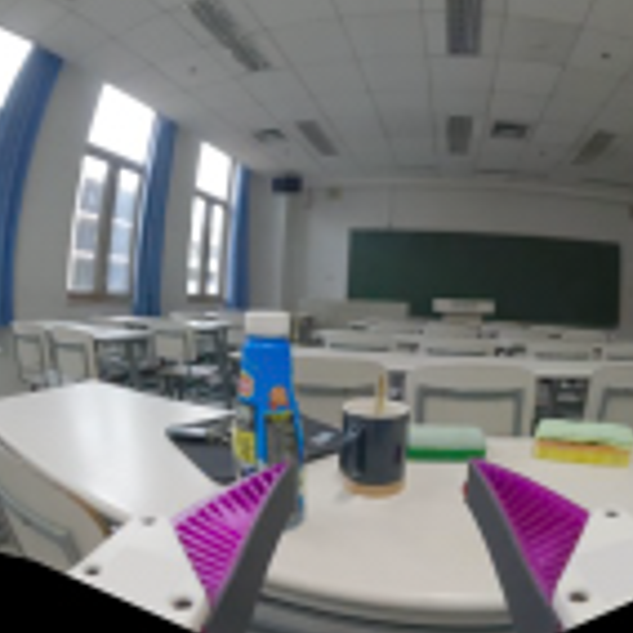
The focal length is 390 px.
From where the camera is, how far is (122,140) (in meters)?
3.706

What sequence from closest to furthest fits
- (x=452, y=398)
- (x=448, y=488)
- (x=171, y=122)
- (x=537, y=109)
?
(x=448, y=488) < (x=452, y=398) < (x=537, y=109) < (x=171, y=122)

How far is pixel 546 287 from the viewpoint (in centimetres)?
559.2

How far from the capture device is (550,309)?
5.558 m

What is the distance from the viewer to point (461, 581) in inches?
10.13

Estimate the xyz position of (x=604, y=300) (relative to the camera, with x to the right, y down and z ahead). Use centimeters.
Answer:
(480.7, -28.1, 529.4)

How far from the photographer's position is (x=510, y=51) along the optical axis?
248.3 centimetres

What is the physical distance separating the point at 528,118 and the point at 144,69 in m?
4.188

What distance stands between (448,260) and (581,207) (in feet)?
9.192

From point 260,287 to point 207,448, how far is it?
21.009ft

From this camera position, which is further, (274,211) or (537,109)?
(274,211)

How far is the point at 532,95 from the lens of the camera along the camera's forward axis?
311.0 centimetres

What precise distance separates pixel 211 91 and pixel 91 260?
216.5cm

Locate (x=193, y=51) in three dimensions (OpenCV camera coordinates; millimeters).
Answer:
(-1221, -2361, 2782)

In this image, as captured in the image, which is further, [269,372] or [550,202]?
[550,202]

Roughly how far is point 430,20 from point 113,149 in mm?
3415

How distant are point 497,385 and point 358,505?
0.891m

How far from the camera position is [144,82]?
318.8cm

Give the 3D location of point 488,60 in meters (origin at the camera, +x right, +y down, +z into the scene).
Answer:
(1.442, -2.349, 2.710)

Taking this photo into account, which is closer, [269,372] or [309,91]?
[269,372]

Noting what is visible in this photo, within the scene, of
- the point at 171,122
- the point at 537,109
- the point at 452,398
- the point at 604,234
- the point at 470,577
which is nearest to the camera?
the point at 470,577

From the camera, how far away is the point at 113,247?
390.9cm

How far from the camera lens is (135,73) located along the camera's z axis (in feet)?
9.801
